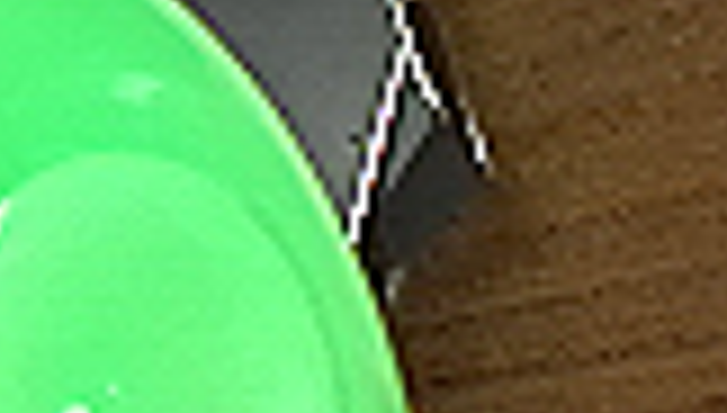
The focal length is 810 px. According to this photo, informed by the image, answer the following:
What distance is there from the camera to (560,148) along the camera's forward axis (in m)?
0.700

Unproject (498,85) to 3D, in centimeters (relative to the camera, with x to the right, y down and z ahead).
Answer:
(11.1, -10.3, 70.5)

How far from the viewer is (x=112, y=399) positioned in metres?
0.167

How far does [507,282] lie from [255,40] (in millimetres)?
339

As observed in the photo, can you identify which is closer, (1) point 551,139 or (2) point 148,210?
(2) point 148,210

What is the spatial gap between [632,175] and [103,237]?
1.936ft

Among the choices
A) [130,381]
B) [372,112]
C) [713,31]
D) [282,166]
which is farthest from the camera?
[713,31]

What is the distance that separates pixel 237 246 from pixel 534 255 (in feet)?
1.868

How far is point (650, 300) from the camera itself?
0.697m

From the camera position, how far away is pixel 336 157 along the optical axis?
0.461 m

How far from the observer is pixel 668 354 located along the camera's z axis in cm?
69.8

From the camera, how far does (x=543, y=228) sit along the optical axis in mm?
706

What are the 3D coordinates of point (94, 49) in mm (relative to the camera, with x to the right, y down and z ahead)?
(-53, -31, 155)

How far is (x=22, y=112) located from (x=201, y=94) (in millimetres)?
49

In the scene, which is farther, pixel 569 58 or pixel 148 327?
pixel 569 58

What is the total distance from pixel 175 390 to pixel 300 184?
59 mm

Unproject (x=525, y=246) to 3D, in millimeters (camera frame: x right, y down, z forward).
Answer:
(133, 33, 709)

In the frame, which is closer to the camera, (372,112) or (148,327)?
(148,327)

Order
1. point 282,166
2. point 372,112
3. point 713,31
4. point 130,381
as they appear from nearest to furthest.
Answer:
point 282,166 < point 130,381 < point 372,112 < point 713,31

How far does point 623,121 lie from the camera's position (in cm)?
69.4

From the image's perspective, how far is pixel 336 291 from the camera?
0.447 ft

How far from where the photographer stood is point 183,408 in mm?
164

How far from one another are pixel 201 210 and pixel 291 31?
1.083ft
